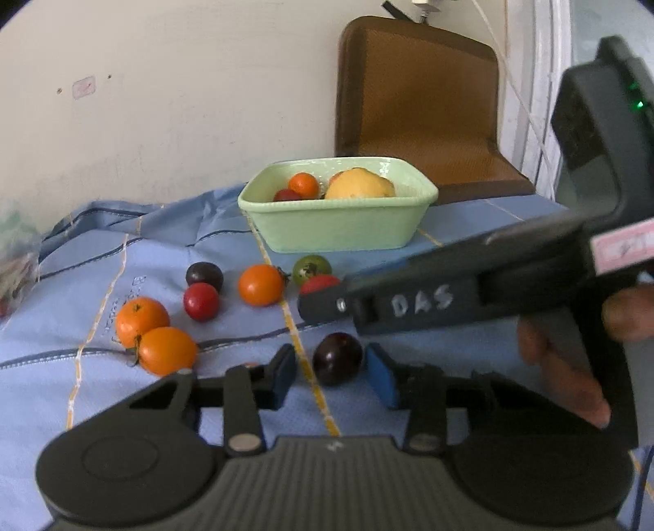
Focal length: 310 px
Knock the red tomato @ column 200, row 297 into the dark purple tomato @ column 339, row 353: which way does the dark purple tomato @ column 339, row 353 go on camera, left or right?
Right.

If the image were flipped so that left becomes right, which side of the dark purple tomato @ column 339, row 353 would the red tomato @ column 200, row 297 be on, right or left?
Right.

